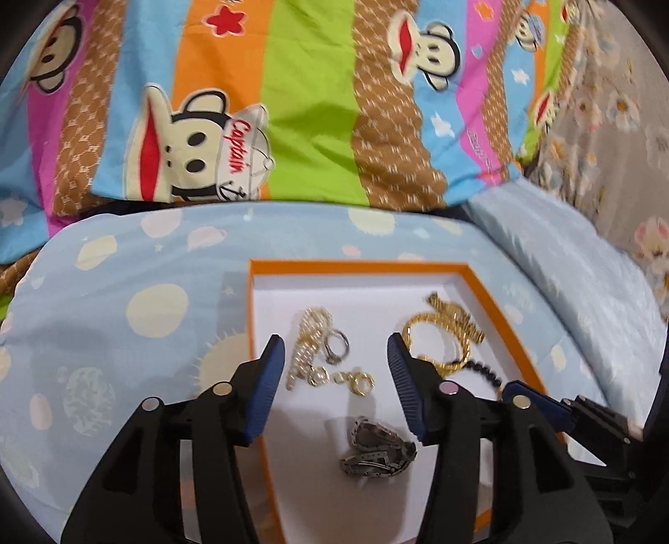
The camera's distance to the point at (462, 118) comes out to 45.3 cm.
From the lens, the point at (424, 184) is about 37.5 cm away.
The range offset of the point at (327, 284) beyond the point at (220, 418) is 14.4 cm.
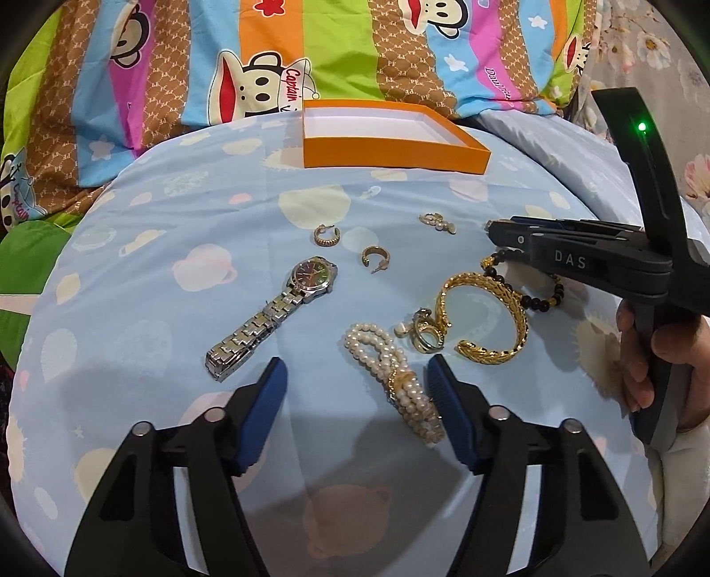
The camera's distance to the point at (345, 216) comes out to 19.3 cm.
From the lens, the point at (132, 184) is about 23.6 cm away.
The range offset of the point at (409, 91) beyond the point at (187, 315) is 29.5 cm.
